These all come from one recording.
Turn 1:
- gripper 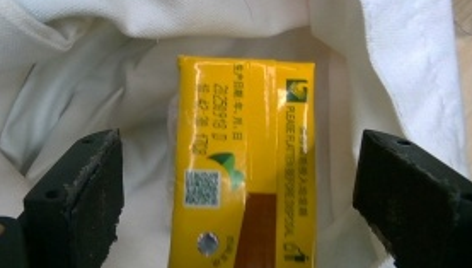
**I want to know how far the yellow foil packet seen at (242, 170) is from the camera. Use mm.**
101

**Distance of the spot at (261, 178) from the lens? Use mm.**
102

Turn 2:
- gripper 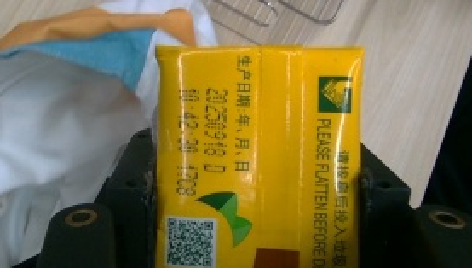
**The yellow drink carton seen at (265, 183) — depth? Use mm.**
78

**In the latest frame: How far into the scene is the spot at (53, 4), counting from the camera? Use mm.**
301

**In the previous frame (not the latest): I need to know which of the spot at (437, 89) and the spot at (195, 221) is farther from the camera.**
spot at (437, 89)

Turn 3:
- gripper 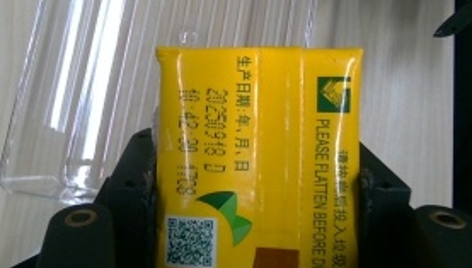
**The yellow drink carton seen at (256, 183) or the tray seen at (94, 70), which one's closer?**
yellow drink carton

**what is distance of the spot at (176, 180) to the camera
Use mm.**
78

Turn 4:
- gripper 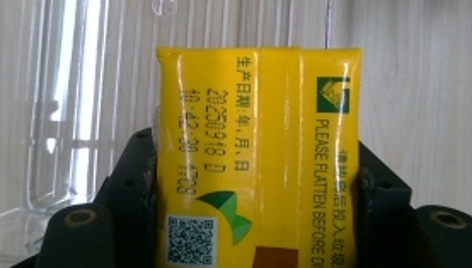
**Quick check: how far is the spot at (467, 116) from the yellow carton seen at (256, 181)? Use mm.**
200

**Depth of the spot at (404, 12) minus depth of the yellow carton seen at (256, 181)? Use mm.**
149

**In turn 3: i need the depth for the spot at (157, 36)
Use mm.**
286

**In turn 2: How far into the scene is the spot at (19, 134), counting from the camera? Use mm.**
188

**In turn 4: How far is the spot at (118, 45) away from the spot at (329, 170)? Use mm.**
176

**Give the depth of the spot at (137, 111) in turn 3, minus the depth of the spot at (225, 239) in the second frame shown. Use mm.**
199

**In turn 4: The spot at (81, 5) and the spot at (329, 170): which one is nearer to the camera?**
spot at (329, 170)

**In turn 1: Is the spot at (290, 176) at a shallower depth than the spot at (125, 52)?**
yes

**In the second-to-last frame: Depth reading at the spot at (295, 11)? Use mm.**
294

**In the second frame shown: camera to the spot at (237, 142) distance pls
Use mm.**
78

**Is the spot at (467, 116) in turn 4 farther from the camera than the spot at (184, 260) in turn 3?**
yes

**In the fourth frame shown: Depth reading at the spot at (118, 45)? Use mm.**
218

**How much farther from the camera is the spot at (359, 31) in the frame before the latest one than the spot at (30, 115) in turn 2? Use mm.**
108

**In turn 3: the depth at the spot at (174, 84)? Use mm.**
78

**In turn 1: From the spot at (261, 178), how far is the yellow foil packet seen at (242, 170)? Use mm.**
6

